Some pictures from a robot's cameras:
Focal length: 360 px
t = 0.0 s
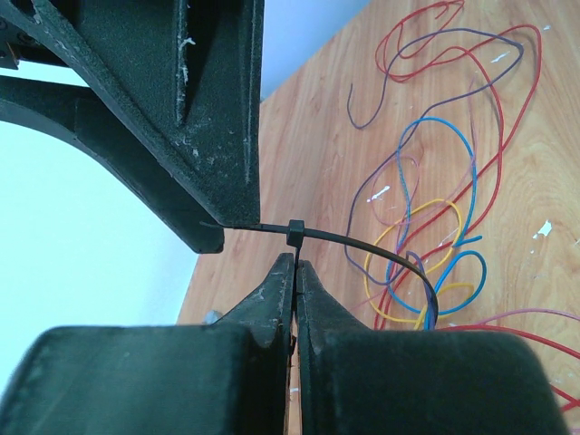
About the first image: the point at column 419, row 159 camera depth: 11.7in
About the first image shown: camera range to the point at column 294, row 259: 5.6in
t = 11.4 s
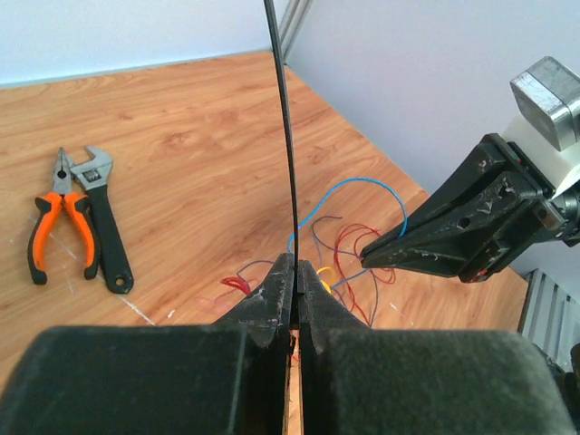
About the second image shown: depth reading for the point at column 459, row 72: 25.3in
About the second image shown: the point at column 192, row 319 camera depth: 14.1in
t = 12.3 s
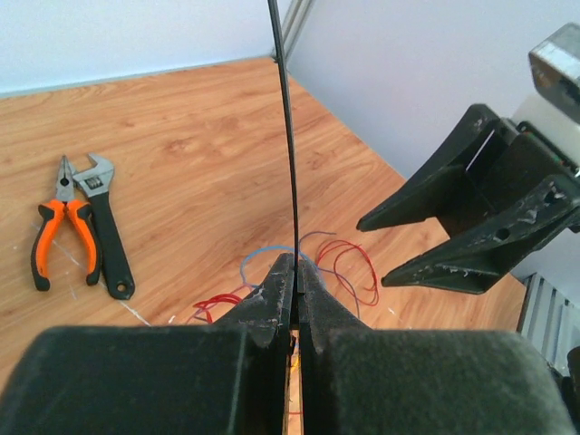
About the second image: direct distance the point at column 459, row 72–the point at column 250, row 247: 20.1in
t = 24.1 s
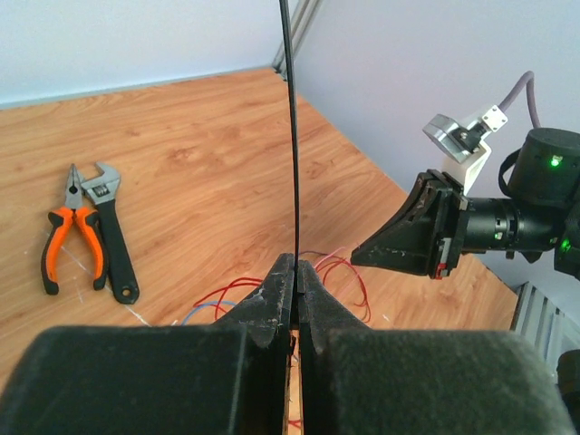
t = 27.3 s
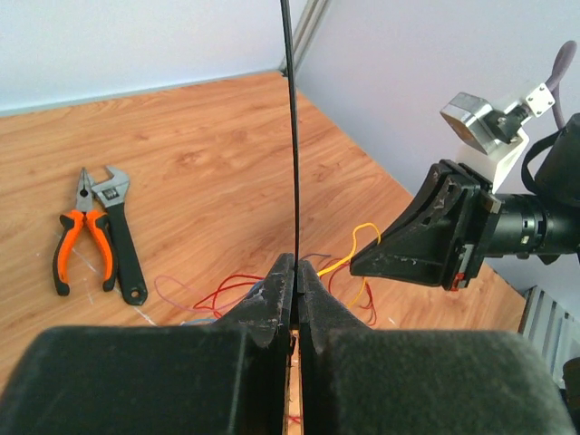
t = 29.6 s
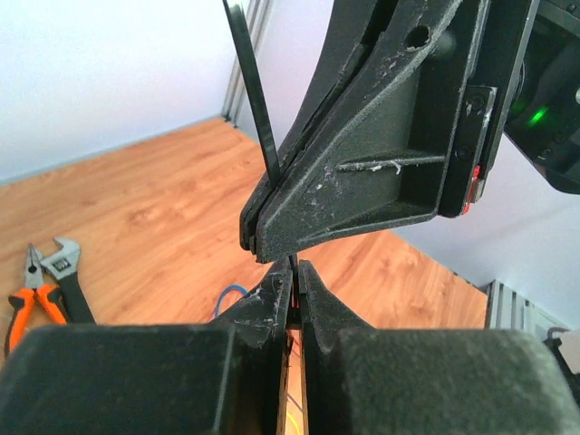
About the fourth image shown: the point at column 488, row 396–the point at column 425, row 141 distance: 30.2in
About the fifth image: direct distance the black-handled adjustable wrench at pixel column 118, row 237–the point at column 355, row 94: 23.6in
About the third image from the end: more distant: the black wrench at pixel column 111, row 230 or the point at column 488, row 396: the black wrench at pixel column 111, row 230
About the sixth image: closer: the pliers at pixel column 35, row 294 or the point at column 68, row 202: the pliers at pixel column 35, row 294
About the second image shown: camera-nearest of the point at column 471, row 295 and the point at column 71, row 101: the point at column 71, row 101
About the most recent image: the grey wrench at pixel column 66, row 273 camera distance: 16.5in
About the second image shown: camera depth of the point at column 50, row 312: 12.2in
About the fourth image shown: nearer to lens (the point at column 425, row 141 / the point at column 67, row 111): the point at column 67, row 111
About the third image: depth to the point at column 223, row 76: 26.1in
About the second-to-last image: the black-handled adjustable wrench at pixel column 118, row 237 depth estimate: 15.7in
